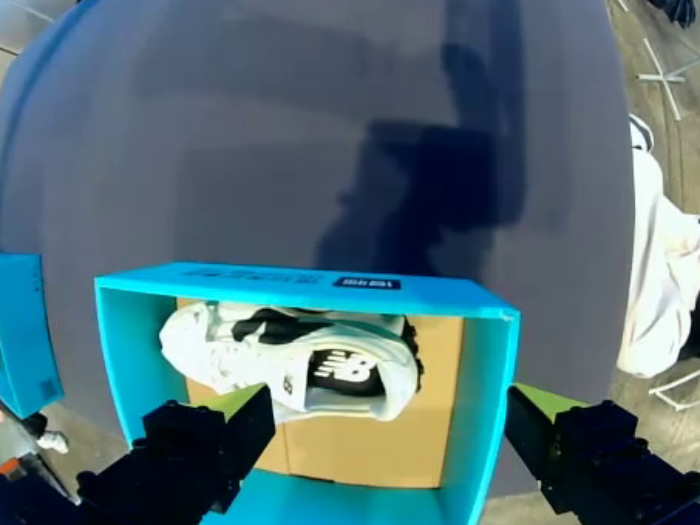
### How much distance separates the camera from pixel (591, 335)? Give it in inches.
12.8 in

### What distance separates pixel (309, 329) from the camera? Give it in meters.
0.295 m

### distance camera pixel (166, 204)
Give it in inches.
15.0 in

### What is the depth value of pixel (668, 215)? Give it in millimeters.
378 mm

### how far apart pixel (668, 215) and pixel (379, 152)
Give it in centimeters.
54.6 cm

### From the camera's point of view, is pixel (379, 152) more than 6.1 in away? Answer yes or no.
Yes

